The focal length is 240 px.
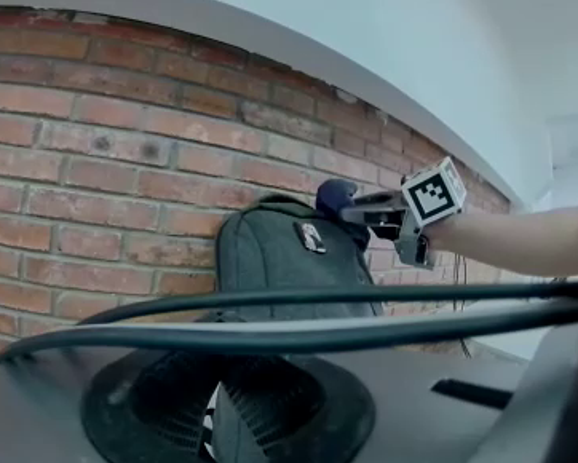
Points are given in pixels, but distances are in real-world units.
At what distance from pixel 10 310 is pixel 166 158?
410 mm

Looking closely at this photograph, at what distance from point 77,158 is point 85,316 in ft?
0.936

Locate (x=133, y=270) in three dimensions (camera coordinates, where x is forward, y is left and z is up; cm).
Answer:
(35.9, 26.3, -7.7)

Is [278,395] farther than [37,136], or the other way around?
[37,136]

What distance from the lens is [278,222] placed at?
0.413 m

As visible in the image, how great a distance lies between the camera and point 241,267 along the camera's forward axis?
32.5 centimetres

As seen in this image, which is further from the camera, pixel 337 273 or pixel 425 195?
pixel 337 273

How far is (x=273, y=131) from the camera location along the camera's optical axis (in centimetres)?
48.3

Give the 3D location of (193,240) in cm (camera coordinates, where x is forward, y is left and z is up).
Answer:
(41.6, 17.0, -1.9)

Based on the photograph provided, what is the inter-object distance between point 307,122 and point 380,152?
270 mm

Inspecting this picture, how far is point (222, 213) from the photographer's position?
0.442 m

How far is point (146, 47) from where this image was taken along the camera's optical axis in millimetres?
309

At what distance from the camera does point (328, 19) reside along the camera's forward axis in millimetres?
351

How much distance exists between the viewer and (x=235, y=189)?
1.481ft

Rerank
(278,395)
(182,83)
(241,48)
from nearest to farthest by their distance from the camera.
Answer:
(278,395), (182,83), (241,48)

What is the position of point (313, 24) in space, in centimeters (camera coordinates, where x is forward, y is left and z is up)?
(33.9, -6.7, 34.7)

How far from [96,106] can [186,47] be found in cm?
21.1

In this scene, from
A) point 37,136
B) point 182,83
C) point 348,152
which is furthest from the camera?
point 348,152

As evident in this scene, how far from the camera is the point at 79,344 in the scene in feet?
0.190

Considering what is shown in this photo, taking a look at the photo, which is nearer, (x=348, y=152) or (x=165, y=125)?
(x=165, y=125)

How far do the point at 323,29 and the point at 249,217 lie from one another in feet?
1.169

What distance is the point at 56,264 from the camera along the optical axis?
28.0 cm

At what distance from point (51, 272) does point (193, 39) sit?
0.521 m
